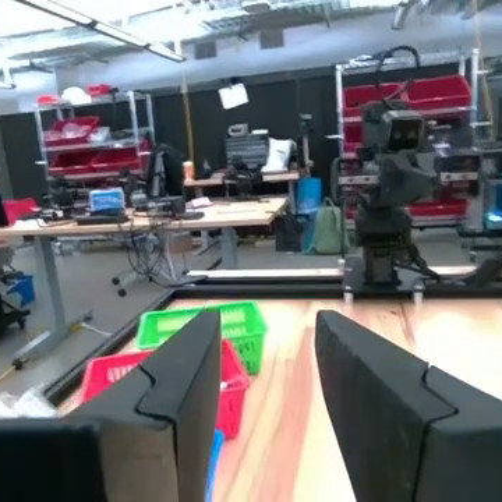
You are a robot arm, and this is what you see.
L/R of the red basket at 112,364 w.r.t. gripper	left
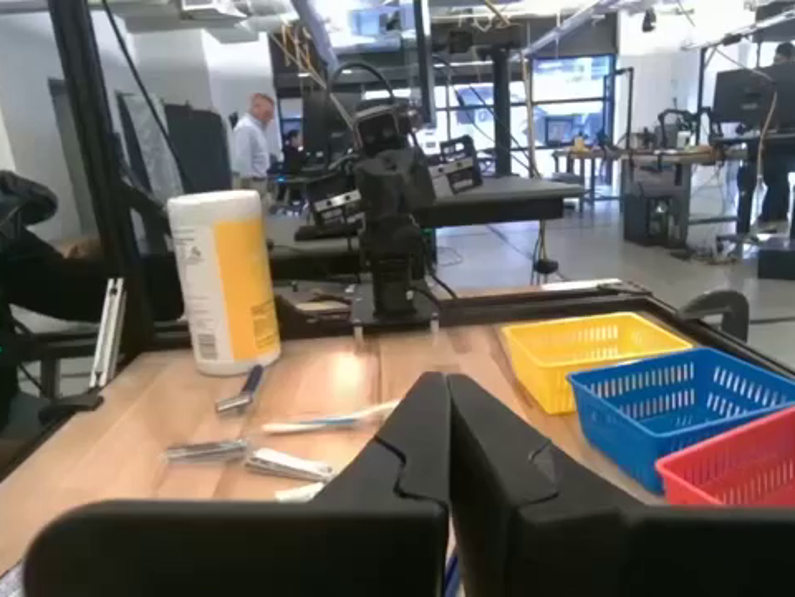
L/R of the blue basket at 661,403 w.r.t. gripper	right
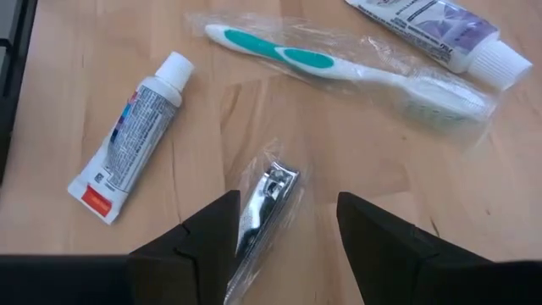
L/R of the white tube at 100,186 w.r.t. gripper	left
